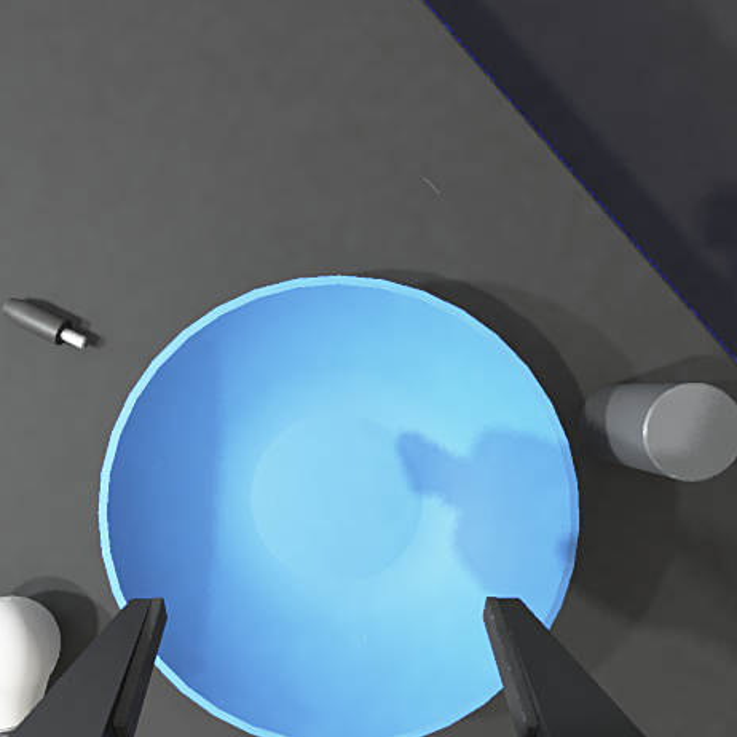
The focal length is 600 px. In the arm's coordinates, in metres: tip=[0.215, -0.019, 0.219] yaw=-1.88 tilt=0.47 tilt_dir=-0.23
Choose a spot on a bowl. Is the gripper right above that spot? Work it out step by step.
Bowl: at (337, 509)
Going straight down, the gripper lands at: (335, 496)
Gap right in the image ~ 0.001 m
Gap up in the image ~ -0.006 m
Image right, in the arm's axes = (cos(yaw), sin(yaw)) = (cos(-1.88), sin(-1.88)) = (-0.304, -0.953)
Image up, in the arm's axes = (-sin(yaw), cos(yaw)) = (0.953, -0.304)
Move = gap right * image right + gap up * image up = 0.001 * (-0.304, -0.953) + (-0.006) * (0.953, -0.304) = (-0.006, 0.001) m
Target = tip + move = (0.215, -0.019) + (-0.006, 0.001) = (0.209, -0.018) m
Distance to move = sqrt((-0.006)**2 + 0.001**2) = 0.006 m
Lined up (within 0.02 m)? 0.006 < 0.02, so yes
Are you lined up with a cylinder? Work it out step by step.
Cylinder: at (664, 428)
Going straight down, the gripper lands at: (335, 496)
Gap right in the image ~ 0.110 m
Gap up in the image ~ 0.033 m
Image right, in the arm's axes = (cos(yaw), sin(yaw)) = (cos(-1.88), sin(-1.88)) = (-0.304, -0.953)
Image up, in the arm's axes = (-sin(yaw), cos(yaw)) = (0.953, -0.304)
Move = gap right * image right + gap up * image up = 0.110 * (-0.304, -0.953) + 0.033 * (0.953, -0.304) = (-0.002, -0.115) m
Target = tip + move = (0.215, -0.019) + (-0.002, -0.115) = (0.213, -0.134) m
Distance to move = sqrt((-0.002)**2 + (-0.115)**2) = 0.115 m
Lined up (within 0.02 m)? 0.115 >= 0.02, so no
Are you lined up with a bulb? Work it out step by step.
Bulb: at (2, 666)
Going straight down, the gripper lands at: (335, 496)
Gap right in the image ~ -0.129 m
Gap up in the image ~ -0.061 m
Image right, in the arm's axes = (cos(yaw), sin(yaw)) = (cos(-1.88), sin(-1.88)) = (-0.304, -0.953)
Image up, in the arm's axes = (-sin(yaw), cos(yaw)) = (0.953, -0.304)
Move = gap right * image right + gap up * image up = -0.129 * (-0.304, -0.953) + (-0.061) * (0.953, -0.304) = (-0.019, 0.141) m
Target = tip + move = (0.215, -0.019) + (-0.019, 0.141) = (0.196, 0.122) m
Distance to move = sqrt((-0.019)**2 + 0.141**2) = 0.142 m
Lined up (within 0.02 m)? 0.142 >= 0.02, so no
